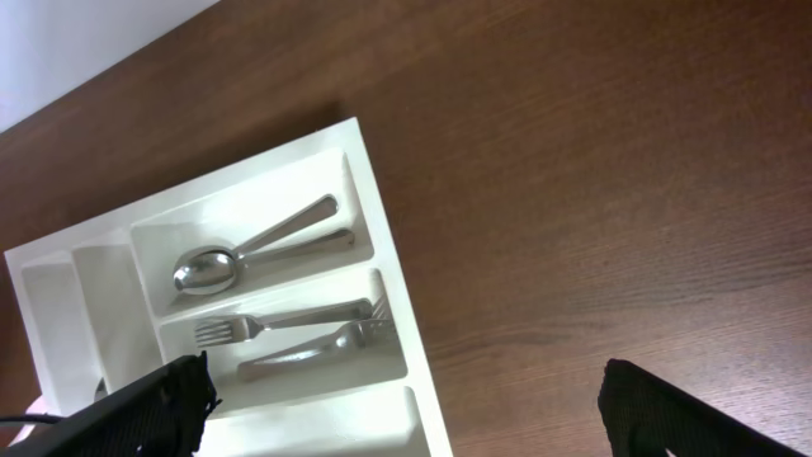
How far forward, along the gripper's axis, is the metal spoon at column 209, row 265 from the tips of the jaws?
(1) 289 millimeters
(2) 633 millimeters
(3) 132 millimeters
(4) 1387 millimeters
(1) 289 millimeters
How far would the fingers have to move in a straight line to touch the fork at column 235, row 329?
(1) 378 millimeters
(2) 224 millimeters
(1) 378 millimeters
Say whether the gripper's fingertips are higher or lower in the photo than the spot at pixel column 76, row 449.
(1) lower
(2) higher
(2) higher
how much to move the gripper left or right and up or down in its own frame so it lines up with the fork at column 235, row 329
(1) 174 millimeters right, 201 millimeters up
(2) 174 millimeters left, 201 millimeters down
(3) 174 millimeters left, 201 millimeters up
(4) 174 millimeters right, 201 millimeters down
(2) 174 millimeters left, 201 millimeters down
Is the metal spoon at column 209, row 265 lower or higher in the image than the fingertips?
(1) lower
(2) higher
(2) higher
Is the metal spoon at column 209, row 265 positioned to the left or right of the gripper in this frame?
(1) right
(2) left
(2) left
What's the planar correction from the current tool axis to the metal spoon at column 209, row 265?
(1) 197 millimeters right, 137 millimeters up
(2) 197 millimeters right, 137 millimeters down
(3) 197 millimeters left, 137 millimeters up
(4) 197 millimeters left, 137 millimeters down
(4) 197 millimeters left, 137 millimeters down
